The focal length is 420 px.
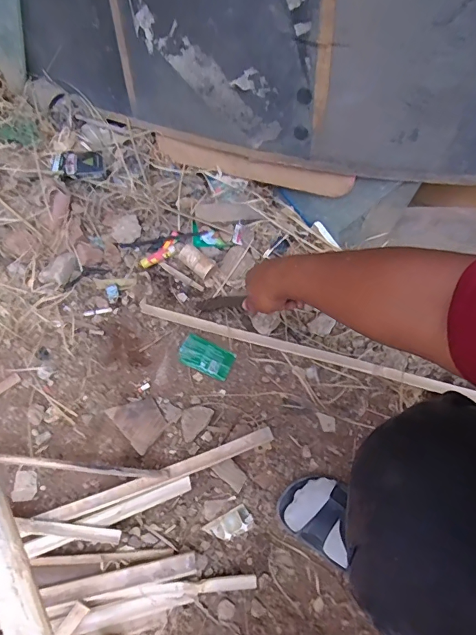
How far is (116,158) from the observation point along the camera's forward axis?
0.931 metres

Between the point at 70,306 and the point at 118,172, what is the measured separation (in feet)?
1.083

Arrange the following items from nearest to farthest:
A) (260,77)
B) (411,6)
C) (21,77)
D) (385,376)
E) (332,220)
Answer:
(411,6) → (260,77) → (385,376) → (332,220) → (21,77)

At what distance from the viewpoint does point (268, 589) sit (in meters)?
0.606

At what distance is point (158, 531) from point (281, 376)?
32.3cm

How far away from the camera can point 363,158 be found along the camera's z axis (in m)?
0.727

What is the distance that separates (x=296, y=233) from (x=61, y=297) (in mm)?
482

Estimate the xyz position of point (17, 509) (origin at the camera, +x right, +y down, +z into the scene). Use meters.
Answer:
(-0.344, 0.300, 0.652)

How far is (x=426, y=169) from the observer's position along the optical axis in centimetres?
70.5

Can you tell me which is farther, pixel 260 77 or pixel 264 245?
pixel 264 245

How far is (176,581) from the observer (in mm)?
577

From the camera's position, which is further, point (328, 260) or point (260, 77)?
point (260, 77)

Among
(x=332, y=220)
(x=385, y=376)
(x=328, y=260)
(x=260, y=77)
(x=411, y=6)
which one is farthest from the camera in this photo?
(x=332, y=220)

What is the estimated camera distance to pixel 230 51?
2.284ft

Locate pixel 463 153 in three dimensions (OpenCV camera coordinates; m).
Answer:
(0.359, -0.261, 0.667)

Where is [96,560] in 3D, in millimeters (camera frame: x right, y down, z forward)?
(-202, 346, 595)

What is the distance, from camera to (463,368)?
335 mm

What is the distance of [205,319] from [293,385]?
0.675ft

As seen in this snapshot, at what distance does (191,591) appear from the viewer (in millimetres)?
575

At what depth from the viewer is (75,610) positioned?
548 mm

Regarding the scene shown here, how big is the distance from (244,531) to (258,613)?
10.5 centimetres

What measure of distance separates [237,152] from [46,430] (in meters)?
0.625

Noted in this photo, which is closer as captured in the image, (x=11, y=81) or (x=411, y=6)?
(x=411, y=6)
